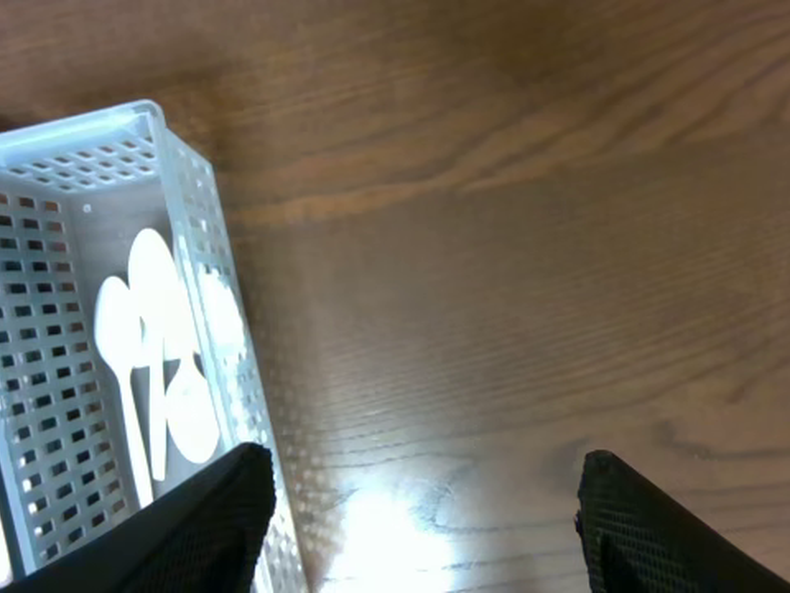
The side offset from the fingertips to the spoon handle seen at (134, 434) works out to 20 centimetres to the left.
The axial distance from the jaws to the white container seen at (53, 188) is 26 centimetres.
Centering the tool tip on the white container seen at (53, 188) calls for a sideways translation of 24 centimetres to the left.
